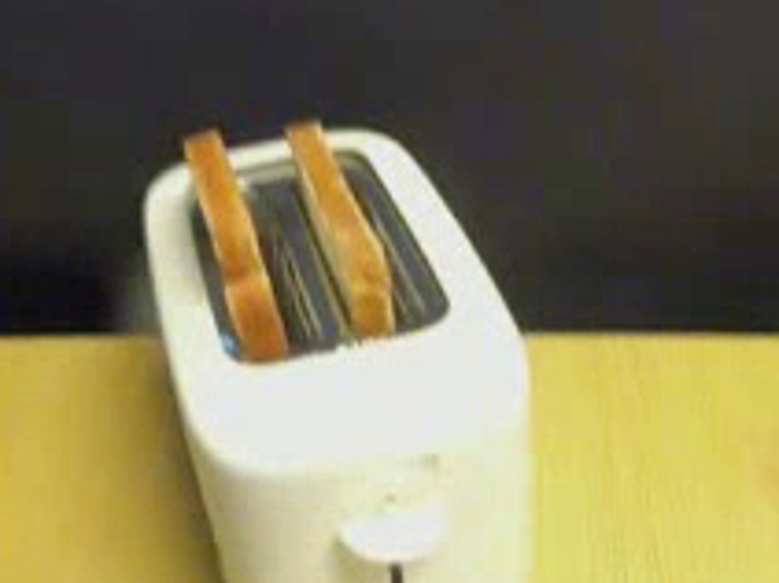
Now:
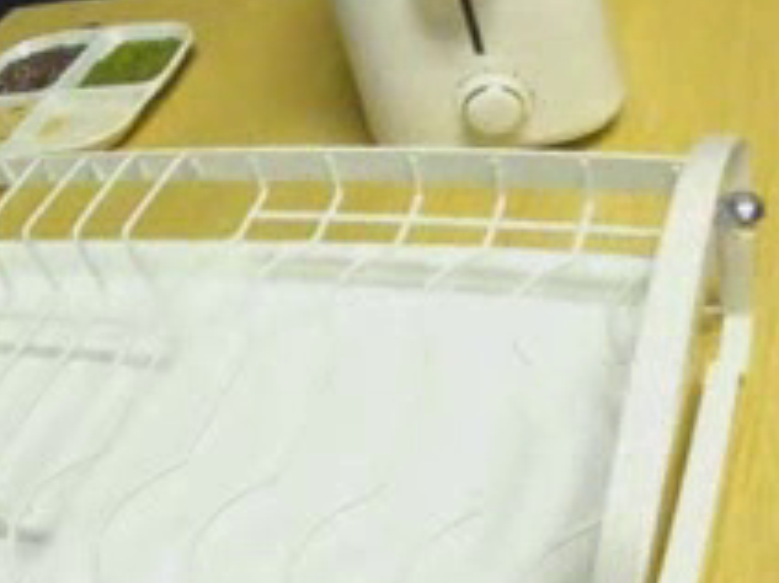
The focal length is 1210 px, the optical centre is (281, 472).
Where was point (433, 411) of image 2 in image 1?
out of view
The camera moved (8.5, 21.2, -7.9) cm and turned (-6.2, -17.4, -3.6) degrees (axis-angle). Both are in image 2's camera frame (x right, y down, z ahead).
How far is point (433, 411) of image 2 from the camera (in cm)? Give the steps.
In image 1: out of view, so can't triangulate
Depth by eye: about 41.9 cm
